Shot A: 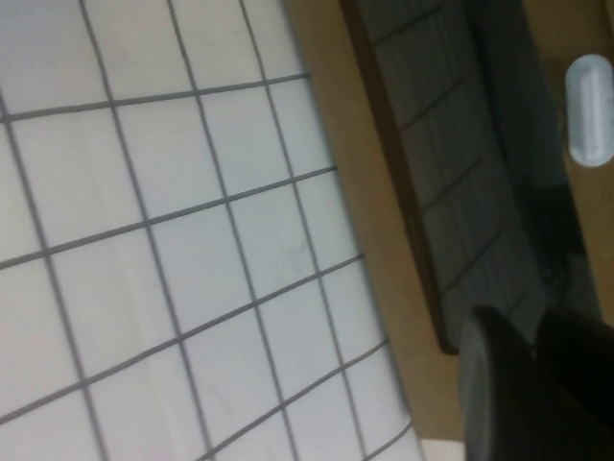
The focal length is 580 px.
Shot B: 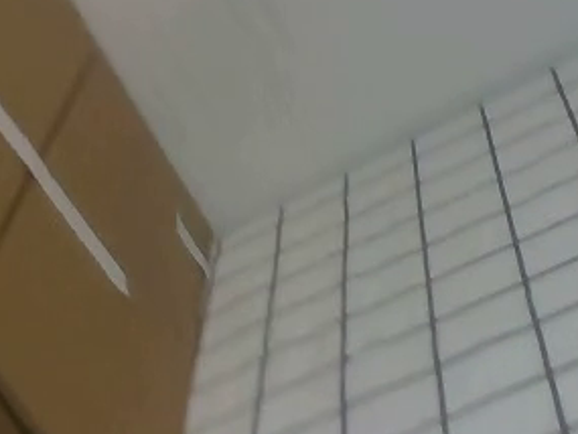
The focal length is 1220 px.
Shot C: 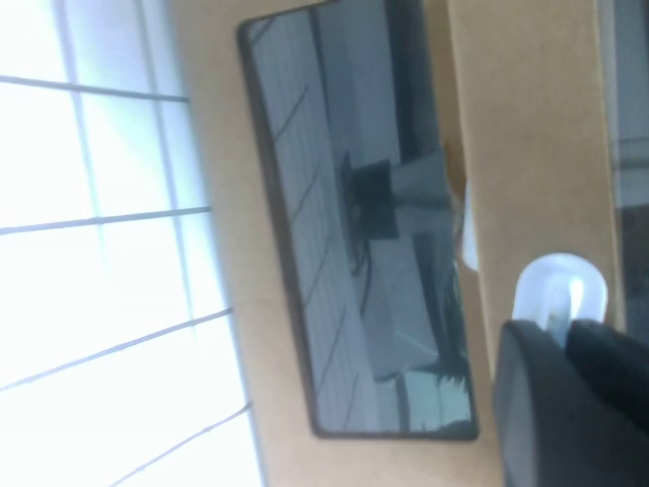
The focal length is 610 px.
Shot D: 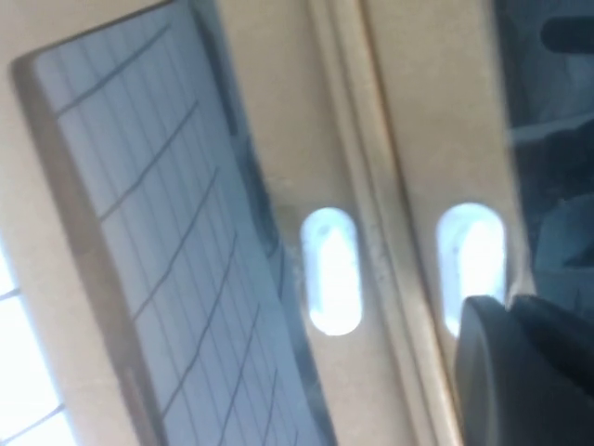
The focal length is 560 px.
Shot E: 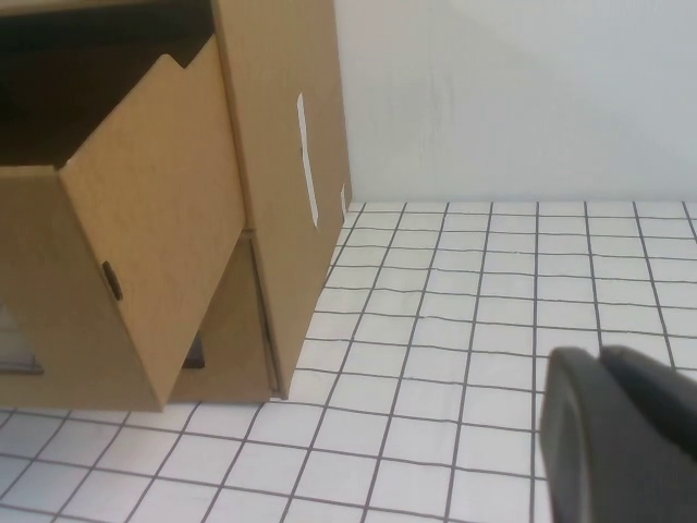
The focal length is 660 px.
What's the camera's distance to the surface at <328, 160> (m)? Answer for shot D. The camera is 0.164 m from the surface at <328, 160>.
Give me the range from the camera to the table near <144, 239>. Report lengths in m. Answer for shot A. Estimated at 0.230 m.
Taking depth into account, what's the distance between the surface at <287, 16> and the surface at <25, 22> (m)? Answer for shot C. It's about 0.097 m.
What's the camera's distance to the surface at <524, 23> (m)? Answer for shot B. The surface at <524, 23> sits about 0.739 m away.
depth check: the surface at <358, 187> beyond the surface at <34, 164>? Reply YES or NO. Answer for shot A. YES
